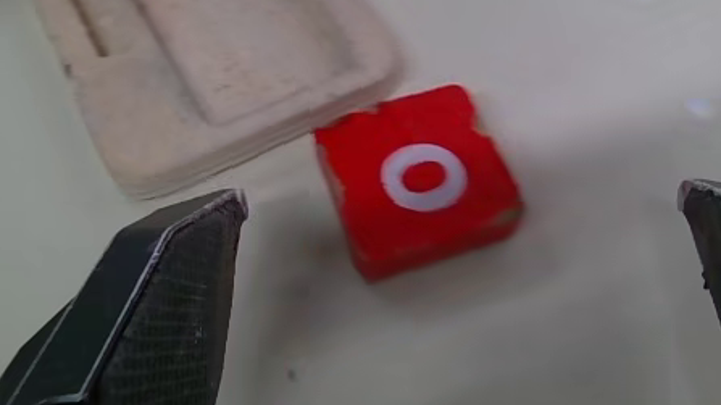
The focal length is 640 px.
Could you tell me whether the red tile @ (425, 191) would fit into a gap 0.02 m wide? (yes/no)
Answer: No.
